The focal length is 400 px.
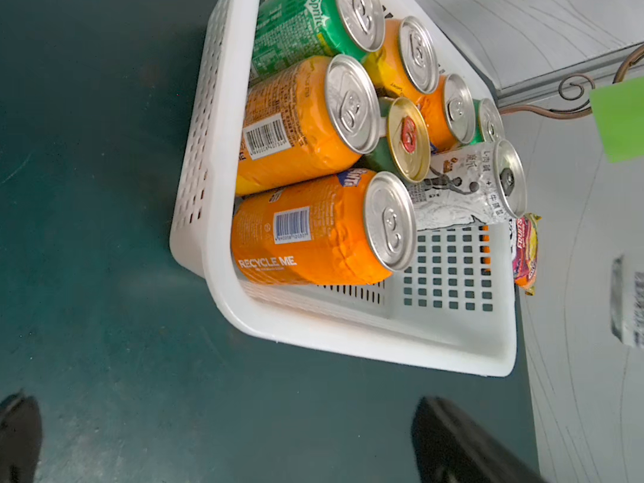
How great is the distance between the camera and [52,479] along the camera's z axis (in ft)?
0.634

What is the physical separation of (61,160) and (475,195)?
0.898 ft

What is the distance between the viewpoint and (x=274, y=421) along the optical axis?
0.320 meters

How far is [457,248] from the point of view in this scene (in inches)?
17.05

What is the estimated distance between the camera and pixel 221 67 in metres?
0.175

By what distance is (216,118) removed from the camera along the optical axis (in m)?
0.169

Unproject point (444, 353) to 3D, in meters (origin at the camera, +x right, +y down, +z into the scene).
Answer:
(0.078, 0.069, 0.308)

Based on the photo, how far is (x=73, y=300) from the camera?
204mm

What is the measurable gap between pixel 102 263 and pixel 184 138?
0.103 meters

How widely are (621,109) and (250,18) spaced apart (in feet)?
1.518

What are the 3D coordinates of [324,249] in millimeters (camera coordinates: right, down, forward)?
(-1, 3, 233)

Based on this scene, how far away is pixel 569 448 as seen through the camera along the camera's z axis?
779mm

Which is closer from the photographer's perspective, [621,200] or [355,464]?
[355,464]

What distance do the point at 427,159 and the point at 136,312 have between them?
0.709 feet

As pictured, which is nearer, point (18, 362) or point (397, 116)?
point (18, 362)

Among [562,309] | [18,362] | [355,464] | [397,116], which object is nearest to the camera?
[18,362]

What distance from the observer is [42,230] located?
19.3 centimetres

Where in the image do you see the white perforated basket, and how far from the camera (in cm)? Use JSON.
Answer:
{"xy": [343, 339], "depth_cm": 22.2}
